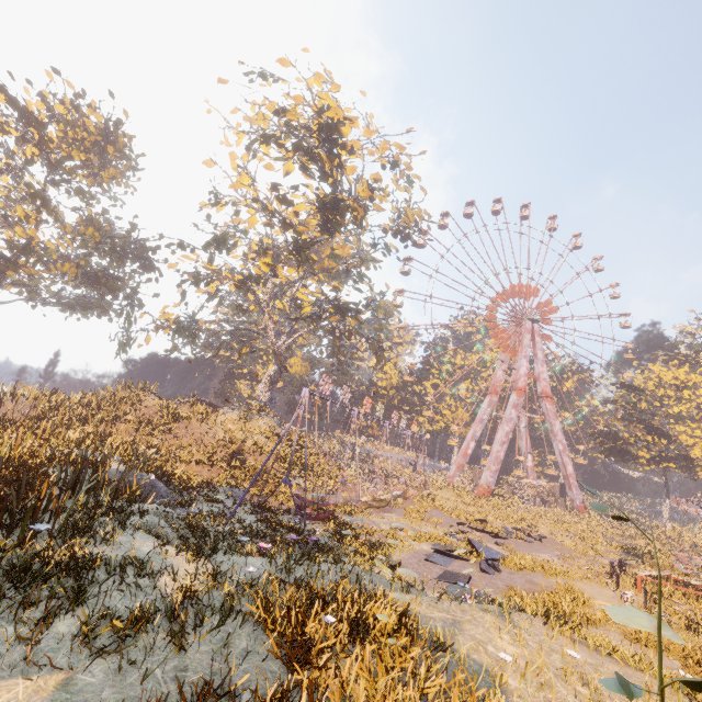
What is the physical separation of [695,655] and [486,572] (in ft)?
20.8

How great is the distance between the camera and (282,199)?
24.7m

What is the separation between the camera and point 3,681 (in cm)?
351

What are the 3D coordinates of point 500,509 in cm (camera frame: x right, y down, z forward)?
(1421, 1504, 3331)

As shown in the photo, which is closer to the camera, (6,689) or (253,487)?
(6,689)

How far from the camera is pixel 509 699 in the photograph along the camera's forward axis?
4.79 meters

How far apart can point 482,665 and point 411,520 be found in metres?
17.8

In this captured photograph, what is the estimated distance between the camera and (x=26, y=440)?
16156mm

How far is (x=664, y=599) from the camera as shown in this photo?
13.7m

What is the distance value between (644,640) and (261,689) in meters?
10.7

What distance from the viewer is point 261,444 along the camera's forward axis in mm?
26828

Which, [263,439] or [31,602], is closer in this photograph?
[31,602]

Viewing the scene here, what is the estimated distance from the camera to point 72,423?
2147 cm

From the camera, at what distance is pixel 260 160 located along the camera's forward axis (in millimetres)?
27391

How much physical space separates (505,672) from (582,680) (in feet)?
4.56

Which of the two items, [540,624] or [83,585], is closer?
[83,585]

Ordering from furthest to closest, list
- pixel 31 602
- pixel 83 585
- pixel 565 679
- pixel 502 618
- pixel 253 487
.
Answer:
1. pixel 253 487
2. pixel 502 618
3. pixel 565 679
4. pixel 83 585
5. pixel 31 602

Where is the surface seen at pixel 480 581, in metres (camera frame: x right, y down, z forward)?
(4.78, 8.48, 12.90)

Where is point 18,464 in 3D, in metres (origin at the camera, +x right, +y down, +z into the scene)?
(-10.89, 3.71, 11.48)

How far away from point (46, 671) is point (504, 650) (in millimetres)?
6655

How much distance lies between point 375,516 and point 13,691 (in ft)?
64.1

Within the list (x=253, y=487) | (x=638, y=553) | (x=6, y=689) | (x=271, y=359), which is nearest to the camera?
(x=6, y=689)

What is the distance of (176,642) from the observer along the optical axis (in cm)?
461
